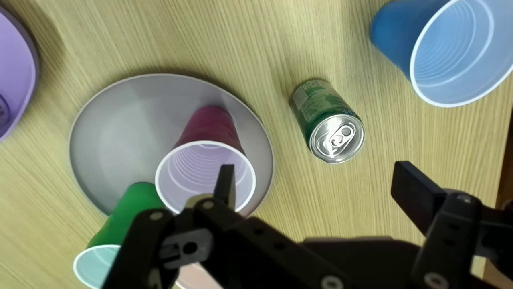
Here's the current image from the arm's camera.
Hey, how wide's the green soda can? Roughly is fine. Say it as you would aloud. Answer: two inches
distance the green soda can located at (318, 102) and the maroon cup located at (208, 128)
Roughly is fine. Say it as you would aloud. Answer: four inches
